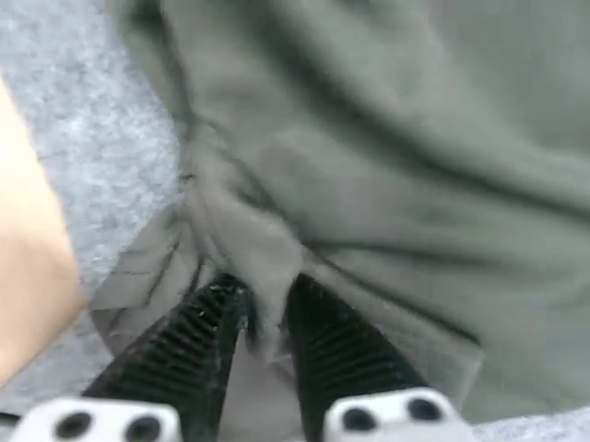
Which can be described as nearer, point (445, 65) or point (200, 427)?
point (200, 427)

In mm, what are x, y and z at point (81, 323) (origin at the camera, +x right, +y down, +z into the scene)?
(-67, 35, 136)

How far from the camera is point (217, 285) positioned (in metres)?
0.117

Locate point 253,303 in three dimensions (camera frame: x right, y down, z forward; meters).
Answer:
(-0.011, 0.026, 0.124)

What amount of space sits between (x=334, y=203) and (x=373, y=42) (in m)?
0.043

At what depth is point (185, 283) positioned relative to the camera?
126 millimetres

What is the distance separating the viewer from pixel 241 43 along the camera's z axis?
10.3cm

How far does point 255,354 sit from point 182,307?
4.0cm

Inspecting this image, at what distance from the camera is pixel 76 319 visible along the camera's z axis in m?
0.135

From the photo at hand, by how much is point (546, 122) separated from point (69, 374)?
0.556 ft

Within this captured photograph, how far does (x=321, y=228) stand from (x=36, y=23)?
8.8 centimetres

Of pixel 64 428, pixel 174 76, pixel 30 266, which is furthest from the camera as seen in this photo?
pixel 30 266

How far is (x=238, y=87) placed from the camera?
0.107 metres

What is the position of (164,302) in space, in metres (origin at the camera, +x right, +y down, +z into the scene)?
(-0.038, 0.027, 0.128)

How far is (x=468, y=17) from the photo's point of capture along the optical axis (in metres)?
0.103

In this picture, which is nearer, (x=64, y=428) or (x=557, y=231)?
(x=64, y=428)

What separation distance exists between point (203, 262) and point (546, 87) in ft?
0.348

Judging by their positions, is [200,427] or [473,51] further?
[473,51]

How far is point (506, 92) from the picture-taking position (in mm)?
111

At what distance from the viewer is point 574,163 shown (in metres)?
0.118

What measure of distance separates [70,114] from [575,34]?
13.0 cm

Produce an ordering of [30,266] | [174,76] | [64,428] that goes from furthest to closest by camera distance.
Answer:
[30,266]
[174,76]
[64,428]

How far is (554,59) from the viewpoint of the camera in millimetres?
108
